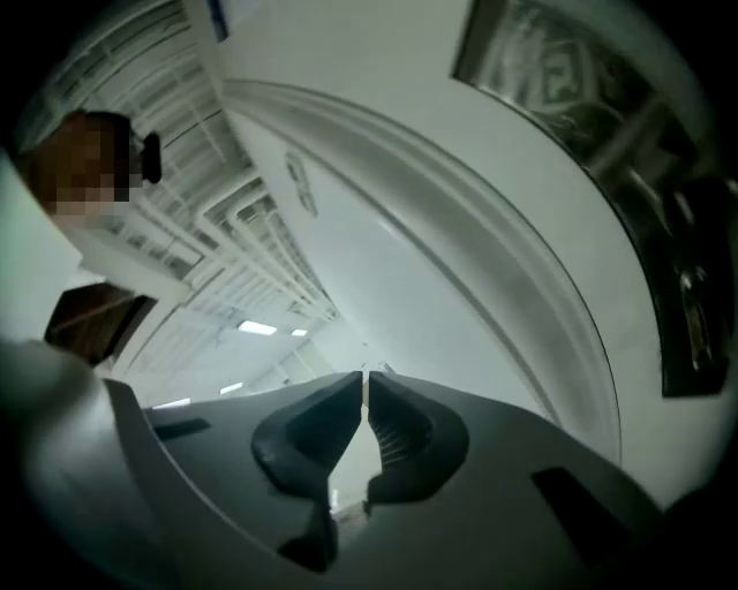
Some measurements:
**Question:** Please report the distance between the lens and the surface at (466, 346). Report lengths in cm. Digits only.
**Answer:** 29.6

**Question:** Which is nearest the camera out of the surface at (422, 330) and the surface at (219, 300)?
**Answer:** surface at (422, 330)

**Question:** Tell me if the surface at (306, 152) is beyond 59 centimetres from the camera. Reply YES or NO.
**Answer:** NO

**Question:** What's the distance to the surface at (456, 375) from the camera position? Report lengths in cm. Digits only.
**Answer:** 46.9

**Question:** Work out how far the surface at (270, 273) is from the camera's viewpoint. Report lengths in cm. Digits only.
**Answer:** 195.4

